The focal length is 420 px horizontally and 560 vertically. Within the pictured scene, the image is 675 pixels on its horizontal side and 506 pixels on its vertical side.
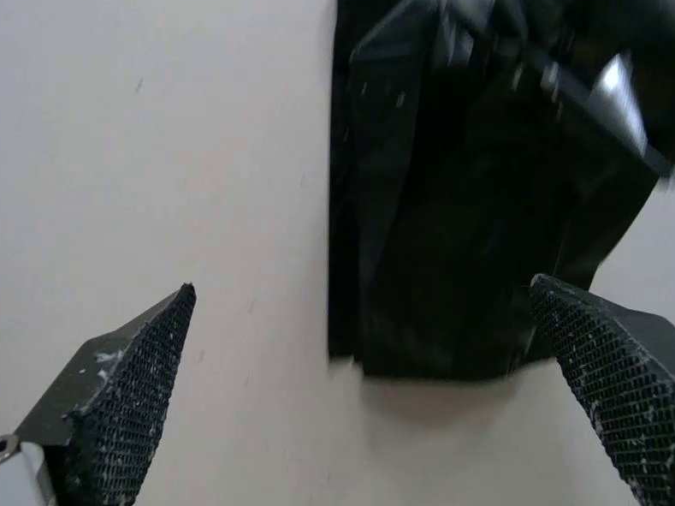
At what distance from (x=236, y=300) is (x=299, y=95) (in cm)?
19.5

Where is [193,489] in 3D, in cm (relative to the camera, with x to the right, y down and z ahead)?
(-17.3, 21.3, 49.5)

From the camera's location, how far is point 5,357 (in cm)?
43.7

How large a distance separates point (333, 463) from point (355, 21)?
40.0 centimetres

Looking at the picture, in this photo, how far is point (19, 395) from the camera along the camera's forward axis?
44.3cm

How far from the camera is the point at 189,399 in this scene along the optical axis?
19.16 inches

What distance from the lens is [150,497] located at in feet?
1.589

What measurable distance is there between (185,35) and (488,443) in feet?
1.811

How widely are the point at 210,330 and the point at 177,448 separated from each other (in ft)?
0.368

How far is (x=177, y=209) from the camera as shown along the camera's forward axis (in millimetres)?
469

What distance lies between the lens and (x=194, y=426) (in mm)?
490

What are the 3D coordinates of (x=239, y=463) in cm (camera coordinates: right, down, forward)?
(-11.9, 19.3, 50.6)

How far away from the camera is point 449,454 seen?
57.2 cm

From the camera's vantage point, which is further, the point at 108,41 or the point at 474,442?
the point at 474,442

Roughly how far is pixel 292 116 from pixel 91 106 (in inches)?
8.53

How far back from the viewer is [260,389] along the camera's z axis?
50.6 centimetres

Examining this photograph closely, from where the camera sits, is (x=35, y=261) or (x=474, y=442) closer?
(x=35, y=261)

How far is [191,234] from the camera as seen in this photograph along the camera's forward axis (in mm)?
474

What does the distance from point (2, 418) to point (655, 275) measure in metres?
0.803

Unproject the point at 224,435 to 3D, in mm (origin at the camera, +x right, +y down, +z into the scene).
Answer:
(-136, 165, 499)
